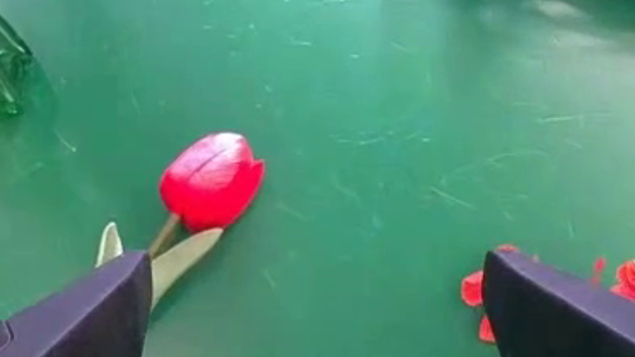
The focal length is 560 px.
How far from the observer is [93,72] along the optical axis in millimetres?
268

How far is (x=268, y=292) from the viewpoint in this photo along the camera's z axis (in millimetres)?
224

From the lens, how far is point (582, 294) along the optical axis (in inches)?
3.37

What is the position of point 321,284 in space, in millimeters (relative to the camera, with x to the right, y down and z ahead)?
(1, 43, 227)

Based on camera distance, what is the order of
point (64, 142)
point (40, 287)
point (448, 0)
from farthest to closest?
point (448, 0) → point (64, 142) → point (40, 287)

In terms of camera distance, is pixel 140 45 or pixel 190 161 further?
pixel 140 45

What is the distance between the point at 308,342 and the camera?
21.6 centimetres

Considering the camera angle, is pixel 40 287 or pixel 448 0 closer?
pixel 40 287

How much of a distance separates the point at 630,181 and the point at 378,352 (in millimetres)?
142

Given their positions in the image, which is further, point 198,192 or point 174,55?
point 174,55

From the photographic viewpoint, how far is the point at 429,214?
0.245m

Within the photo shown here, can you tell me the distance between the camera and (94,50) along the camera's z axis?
0.898 ft

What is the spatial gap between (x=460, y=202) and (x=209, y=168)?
11.1 cm

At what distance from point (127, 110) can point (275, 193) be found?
3.29 inches

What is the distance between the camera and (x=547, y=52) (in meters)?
0.290

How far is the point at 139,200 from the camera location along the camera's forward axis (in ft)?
0.781

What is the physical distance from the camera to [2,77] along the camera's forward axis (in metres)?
0.243

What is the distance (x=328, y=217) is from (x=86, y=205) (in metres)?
0.106

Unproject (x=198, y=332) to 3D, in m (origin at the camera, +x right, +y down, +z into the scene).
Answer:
(-0.047, 0.061, 0.215)

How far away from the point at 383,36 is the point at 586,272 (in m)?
0.146

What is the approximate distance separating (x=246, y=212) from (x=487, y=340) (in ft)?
0.363

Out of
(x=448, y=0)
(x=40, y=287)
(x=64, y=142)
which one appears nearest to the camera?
(x=40, y=287)

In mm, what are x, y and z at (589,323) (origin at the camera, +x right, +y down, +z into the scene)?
(37, 20, 78)
